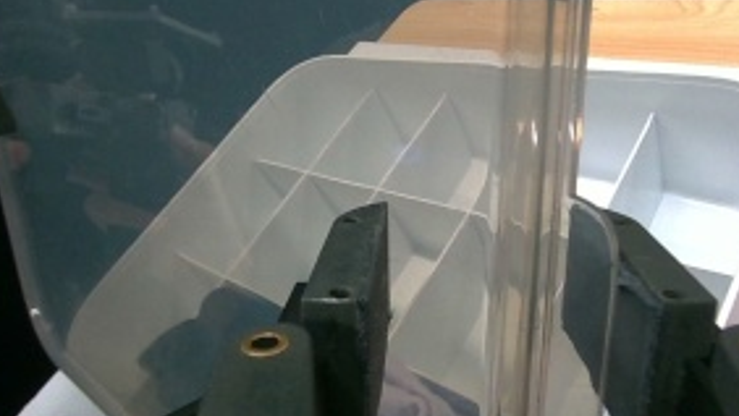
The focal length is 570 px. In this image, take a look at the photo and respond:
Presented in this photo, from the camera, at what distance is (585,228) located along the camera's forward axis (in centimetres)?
9.1

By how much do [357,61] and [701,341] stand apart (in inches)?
4.85

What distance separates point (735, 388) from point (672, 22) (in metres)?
0.400

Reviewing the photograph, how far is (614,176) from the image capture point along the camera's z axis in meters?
0.293

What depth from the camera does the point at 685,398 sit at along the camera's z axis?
68mm

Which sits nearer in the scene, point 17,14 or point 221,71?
point 221,71

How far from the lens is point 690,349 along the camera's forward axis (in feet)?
0.223

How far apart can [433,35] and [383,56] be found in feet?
0.058

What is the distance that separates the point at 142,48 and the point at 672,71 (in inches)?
8.30

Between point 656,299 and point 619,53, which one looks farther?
point 619,53

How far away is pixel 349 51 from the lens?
0.168m

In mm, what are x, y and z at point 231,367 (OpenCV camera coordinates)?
(-15, 18, 65)

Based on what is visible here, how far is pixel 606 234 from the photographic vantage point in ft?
0.281

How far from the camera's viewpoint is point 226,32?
19.3 centimetres

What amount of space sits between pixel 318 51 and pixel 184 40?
5.8cm

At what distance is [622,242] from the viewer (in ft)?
0.274

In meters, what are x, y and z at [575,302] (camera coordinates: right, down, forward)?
(0.033, 0.015, 0.089)

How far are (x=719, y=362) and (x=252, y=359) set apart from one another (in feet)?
0.181

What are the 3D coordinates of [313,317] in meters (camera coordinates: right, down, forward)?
(-0.007, 0.014, 0.072)

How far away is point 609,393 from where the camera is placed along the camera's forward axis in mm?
79

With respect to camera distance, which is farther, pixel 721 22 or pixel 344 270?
pixel 721 22

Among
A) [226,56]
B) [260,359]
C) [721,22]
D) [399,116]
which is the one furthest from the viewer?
[721,22]

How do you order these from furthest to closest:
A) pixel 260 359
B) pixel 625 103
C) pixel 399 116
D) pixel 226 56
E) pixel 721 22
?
pixel 721 22 > pixel 625 103 > pixel 226 56 > pixel 399 116 > pixel 260 359
